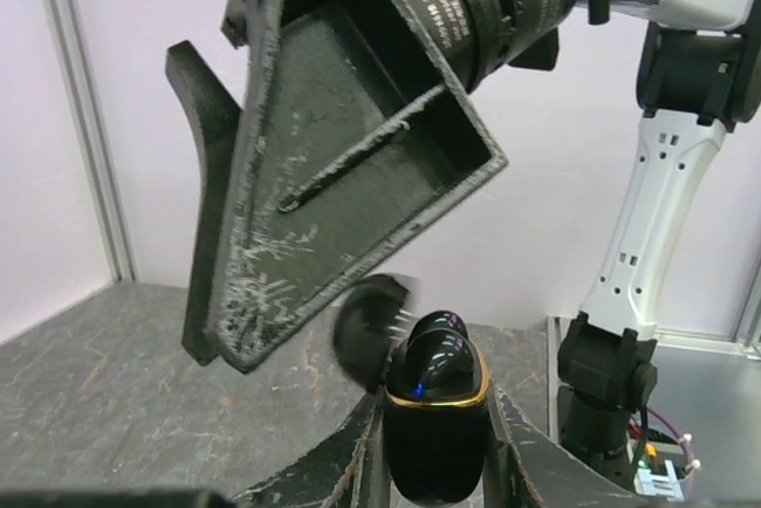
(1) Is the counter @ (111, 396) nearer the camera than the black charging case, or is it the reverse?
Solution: The black charging case.
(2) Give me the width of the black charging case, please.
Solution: Approximately 0.022 metres.
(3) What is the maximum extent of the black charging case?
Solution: Approximately 0.045 metres.
